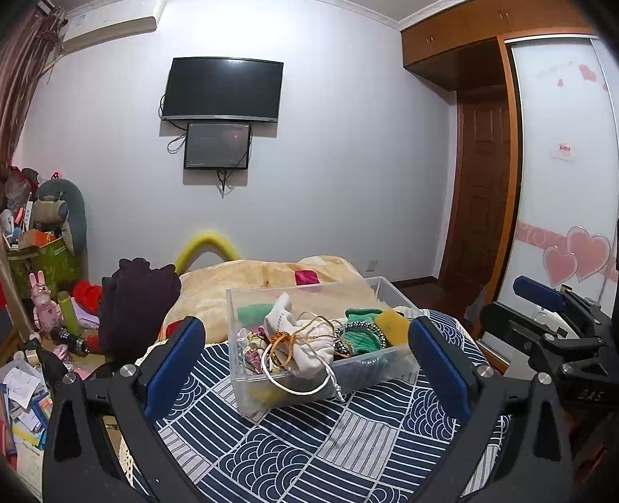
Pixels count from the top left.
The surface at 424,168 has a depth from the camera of 1.903 m.
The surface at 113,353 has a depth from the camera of 0.512 m.
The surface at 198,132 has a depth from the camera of 1.199 m.
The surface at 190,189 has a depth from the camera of 1.344 m.
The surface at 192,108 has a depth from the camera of 1.136 m.
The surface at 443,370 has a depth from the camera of 0.072 m.
